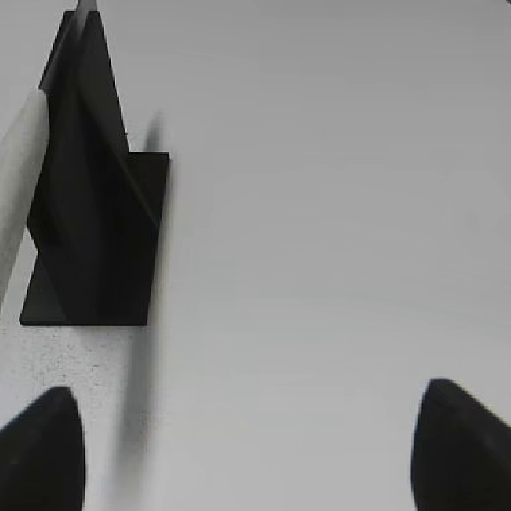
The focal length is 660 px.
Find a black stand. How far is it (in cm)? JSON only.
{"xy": [96, 188], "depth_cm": 39.9}
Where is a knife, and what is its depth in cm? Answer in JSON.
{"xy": [7, 204], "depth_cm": 27.7}
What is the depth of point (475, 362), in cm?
39.7
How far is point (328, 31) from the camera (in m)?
0.601
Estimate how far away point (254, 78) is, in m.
0.562
